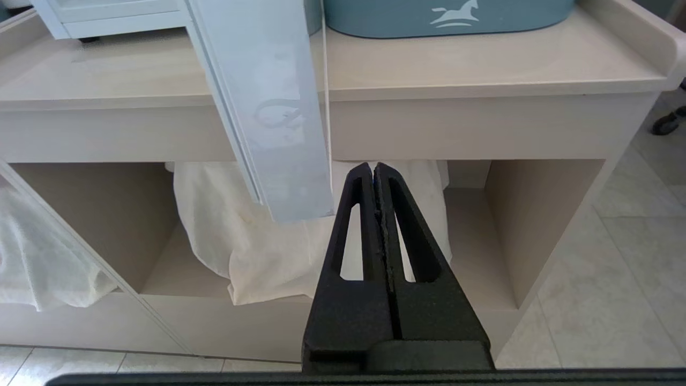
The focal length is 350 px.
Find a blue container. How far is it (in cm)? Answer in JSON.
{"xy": [384, 19], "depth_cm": 42.0}
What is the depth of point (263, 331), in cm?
86.8
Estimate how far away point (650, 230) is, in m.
1.250
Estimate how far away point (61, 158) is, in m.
0.478
